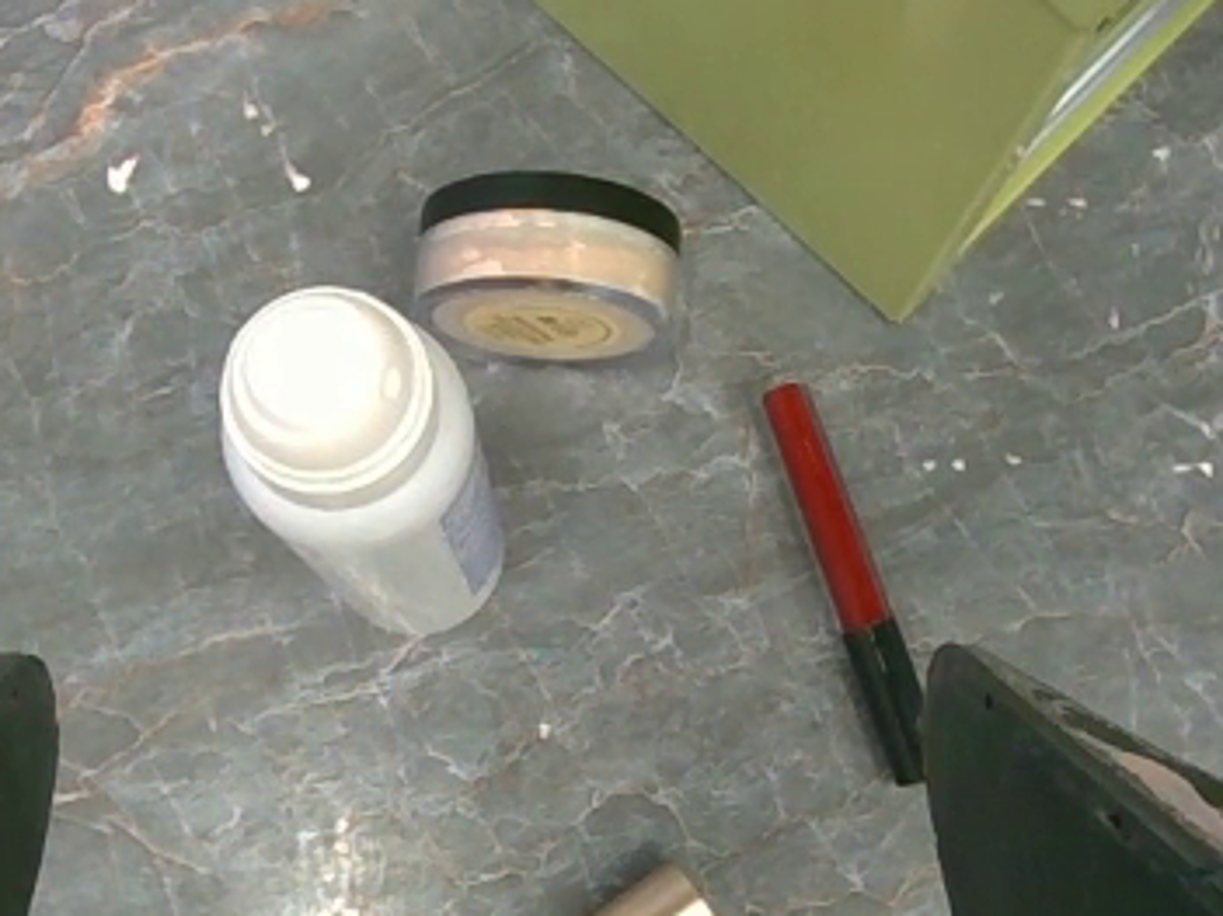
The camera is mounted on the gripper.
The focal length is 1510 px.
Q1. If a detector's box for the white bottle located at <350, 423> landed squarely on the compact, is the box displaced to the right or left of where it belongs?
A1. right

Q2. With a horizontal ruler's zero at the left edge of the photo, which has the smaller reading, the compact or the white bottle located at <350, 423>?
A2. the white bottle

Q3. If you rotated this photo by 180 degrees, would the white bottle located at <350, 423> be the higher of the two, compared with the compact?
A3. yes

